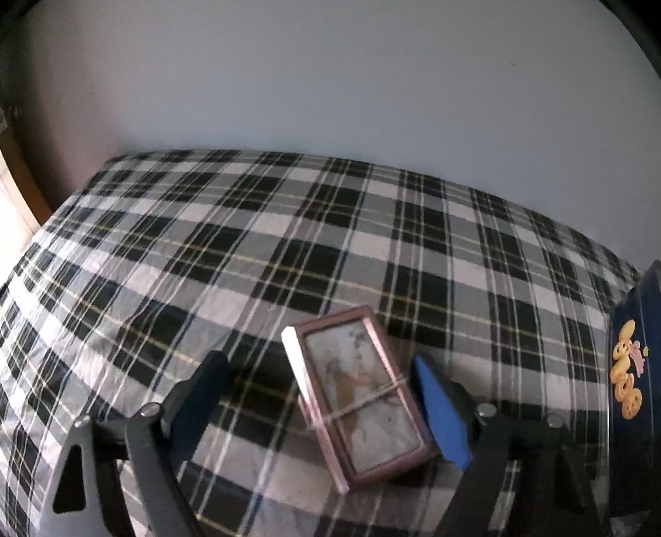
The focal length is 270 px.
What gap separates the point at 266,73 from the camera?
0.194 metres

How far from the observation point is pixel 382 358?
100 mm

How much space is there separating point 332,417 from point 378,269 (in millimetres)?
91

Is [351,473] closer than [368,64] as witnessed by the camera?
Yes

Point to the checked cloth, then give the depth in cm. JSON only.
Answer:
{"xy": [248, 249], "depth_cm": 16.0}

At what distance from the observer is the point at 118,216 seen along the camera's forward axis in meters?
0.187

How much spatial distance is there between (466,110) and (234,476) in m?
0.287

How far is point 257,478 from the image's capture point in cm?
7.9

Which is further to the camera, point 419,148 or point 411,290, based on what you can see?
point 419,148

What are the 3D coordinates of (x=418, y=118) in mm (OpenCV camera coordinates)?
(77, -132, 198)

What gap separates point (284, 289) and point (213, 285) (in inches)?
1.63

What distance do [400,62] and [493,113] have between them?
3.52 inches

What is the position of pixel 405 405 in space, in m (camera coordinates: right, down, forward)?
(0.028, 0.051, 0.088)

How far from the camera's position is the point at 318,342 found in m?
0.103

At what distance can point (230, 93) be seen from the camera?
213 millimetres

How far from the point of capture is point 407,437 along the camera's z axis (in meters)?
0.080

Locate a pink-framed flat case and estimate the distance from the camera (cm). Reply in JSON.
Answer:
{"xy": [361, 397], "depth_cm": 9.0}

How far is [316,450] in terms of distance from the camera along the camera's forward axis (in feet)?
0.289

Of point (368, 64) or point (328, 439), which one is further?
point (368, 64)

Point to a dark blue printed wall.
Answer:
(636, 379)
